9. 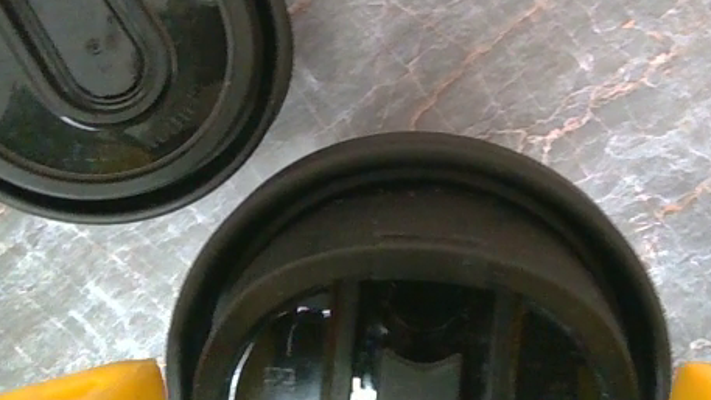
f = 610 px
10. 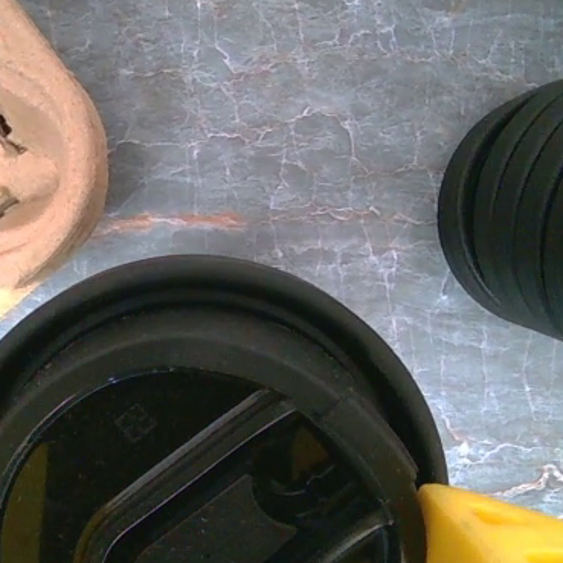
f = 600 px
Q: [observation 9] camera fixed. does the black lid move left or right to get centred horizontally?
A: Right
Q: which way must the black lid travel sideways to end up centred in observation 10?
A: Right
